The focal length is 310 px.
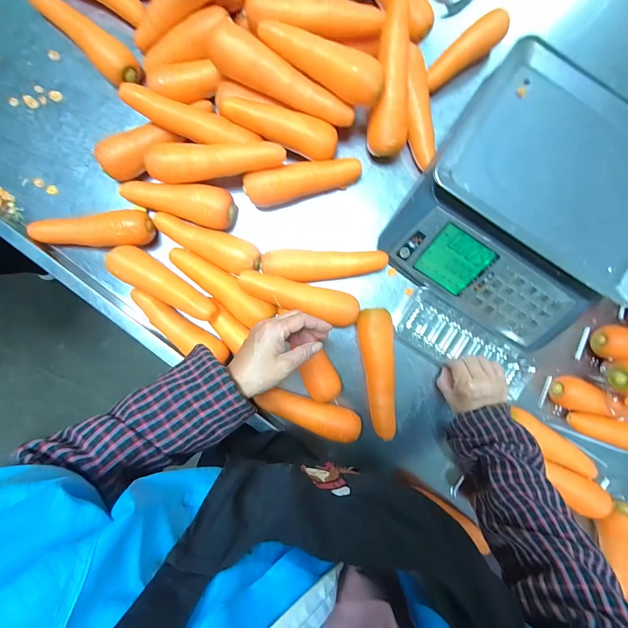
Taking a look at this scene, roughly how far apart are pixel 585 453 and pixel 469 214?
46.3 centimetres

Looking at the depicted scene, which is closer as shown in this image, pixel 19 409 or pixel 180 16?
pixel 180 16

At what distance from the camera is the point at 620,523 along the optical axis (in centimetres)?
50.8

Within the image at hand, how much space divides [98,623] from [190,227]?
0.449 m

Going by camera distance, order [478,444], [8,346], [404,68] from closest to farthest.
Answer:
[478,444]
[404,68]
[8,346]

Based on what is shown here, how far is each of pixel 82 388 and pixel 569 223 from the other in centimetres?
191.3

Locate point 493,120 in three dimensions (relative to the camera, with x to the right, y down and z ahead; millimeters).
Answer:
(248, -269, 437)

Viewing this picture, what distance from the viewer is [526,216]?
17.31 inches

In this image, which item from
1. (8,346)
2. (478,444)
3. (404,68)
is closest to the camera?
(478,444)

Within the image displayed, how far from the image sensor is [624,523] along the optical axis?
507 millimetres

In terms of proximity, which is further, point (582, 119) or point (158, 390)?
point (582, 119)

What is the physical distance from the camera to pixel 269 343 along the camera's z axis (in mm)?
341

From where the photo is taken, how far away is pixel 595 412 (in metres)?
0.498

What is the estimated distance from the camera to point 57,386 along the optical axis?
58.27 inches

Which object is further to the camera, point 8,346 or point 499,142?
point 8,346

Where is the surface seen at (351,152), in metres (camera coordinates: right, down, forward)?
(0.063, -0.275, 0.539)

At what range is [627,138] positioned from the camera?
44.3cm

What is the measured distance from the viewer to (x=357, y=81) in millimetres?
418

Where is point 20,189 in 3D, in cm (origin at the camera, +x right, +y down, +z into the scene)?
(-48.6, -20.7, 52.5)

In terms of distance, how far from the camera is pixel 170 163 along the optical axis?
0.454 metres

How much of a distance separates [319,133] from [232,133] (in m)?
0.132

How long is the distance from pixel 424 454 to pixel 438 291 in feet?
0.954

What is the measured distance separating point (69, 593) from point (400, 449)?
0.519 m
